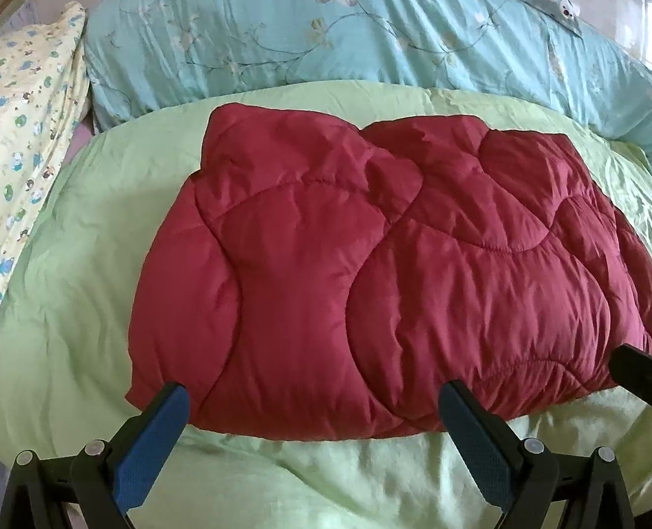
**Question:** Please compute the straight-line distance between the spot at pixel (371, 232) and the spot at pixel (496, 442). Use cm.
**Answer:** 17.0

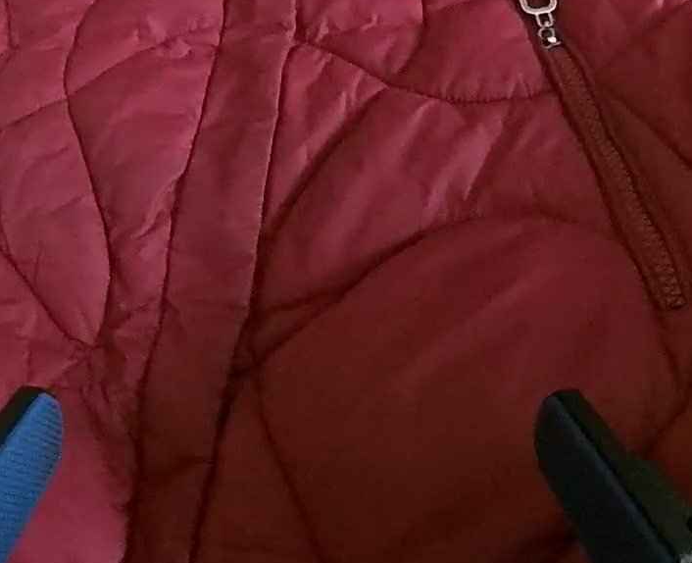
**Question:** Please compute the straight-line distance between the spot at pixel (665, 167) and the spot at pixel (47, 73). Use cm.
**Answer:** 28.9

